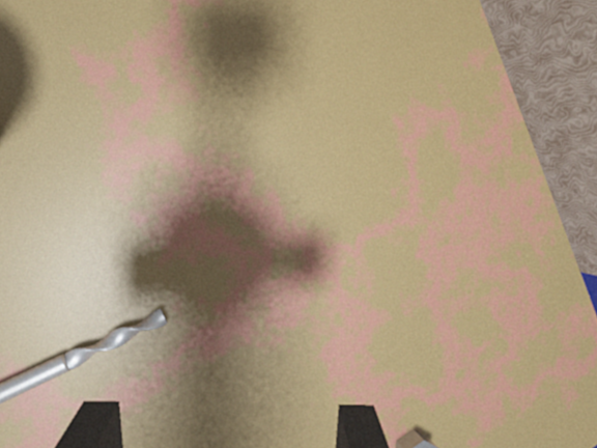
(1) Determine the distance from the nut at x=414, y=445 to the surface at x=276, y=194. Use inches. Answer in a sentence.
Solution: A straight line from the nut at x=414, y=445 to the surface at x=276, y=194 would be 7.6 inches long.
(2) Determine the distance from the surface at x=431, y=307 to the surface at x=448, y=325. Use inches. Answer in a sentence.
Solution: A straight line from the surface at x=431, y=307 to the surface at x=448, y=325 would be 0.8 inches long.
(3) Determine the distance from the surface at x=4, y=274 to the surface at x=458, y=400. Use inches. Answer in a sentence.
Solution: A straight line from the surface at x=4, y=274 to the surface at x=458, y=400 would be 12.2 inches long.
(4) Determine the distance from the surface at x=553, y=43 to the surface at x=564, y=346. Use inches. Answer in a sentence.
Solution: A straight line from the surface at x=553, y=43 to the surface at x=564, y=346 would be 12.5 inches long.
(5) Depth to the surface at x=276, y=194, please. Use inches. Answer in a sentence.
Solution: The surface at x=276, y=194 appears at a camera distance of 10.1 inches.
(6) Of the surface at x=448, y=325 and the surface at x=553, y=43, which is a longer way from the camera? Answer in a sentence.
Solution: Of the surface at x=448, y=325 and the surface at x=553, y=43, the one sitting further away is the surface at x=553, y=43.
